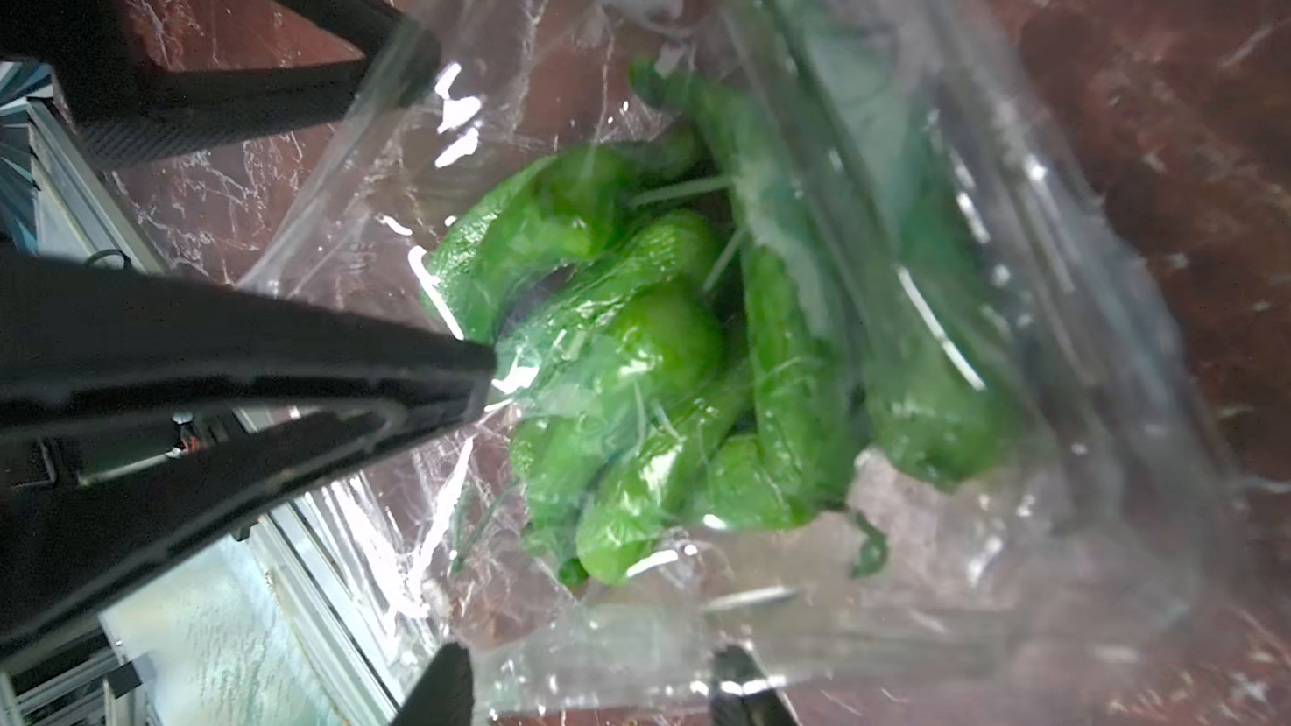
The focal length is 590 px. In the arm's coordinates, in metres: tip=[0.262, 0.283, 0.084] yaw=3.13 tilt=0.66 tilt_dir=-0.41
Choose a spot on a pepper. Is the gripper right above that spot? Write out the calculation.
Pepper: pixel (644, 490)
Going straight down, the gripper lands at: (757, 490)
Gap right in the picture ≈ -0.008 m
Gap up in the picture ≈ 0.015 m
Picture right, in the arm's axes = (cos(yaw), sin(yaw)) = (cos(3.13), sin(3.13)) = (-1.000, 0.012)
Picture up, in the arm's axes = (-sin(yaw), cos(yaw)) = (-0.012, -1.000)
Move = gap right × picture right + gap up × picture up = -0.008 × (-1.000, 0.012) + 0.015 × (-0.012, -1.000) = (0.008, -0.015) m
Target = tip + move = (0.262, 0.283) + (0.008, -0.015) = (0.270, 0.268) m
Length of the move = √(0.008² + (-0.015)²) = 0.017 m
Lined up (within 0.02 m)? 0.017 < 0.02, so yes
